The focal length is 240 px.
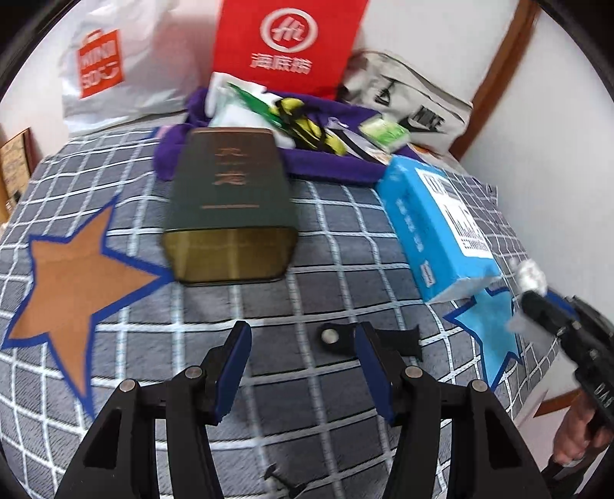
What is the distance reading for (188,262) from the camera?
13.3 cm

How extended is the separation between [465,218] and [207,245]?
24.2 cm

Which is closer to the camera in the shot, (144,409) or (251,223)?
(144,409)

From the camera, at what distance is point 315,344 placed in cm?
15.7

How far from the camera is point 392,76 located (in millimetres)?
318

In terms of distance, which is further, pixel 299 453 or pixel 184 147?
pixel 184 147

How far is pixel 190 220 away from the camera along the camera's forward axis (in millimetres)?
111

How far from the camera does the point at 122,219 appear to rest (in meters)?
0.160

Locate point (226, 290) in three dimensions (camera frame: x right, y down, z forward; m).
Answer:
(-0.054, 0.017, 0.161)

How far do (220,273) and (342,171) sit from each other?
6.78 inches

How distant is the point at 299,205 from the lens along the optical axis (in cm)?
22.5

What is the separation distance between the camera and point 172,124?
10.21 inches

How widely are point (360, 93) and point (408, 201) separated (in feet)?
1.021

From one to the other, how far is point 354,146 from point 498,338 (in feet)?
1.079

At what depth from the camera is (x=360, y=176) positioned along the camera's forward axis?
0.824ft

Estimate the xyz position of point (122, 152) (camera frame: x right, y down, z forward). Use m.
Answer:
(-0.231, -0.146, 0.208)

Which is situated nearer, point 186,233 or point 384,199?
point 186,233

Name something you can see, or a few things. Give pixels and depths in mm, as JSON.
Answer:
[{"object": "small black clip", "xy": [338, 338], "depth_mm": 163}]
